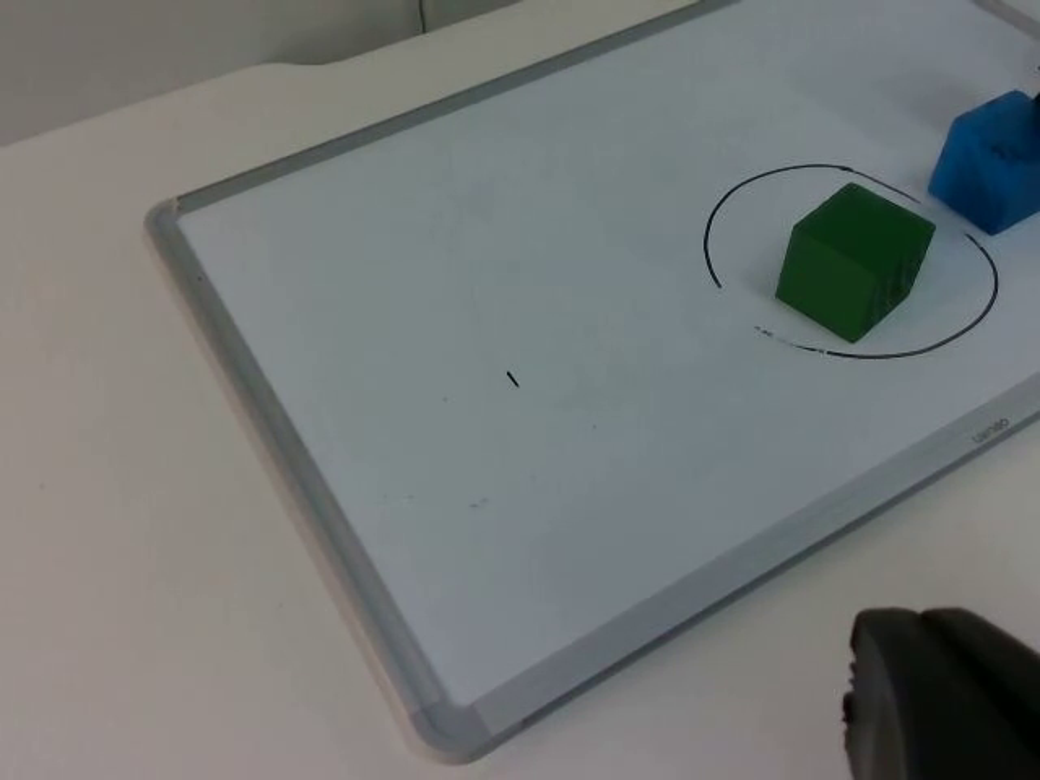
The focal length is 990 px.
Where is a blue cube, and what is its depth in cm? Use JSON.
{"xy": [995, 158], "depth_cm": 54.5}
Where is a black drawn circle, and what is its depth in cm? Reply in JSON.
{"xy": [710, 244], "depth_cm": 56.4}
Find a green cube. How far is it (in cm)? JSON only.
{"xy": [853, 260], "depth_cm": 48.2}
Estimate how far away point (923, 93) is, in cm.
64.6
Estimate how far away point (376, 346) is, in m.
0.525
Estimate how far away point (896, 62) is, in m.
0.670
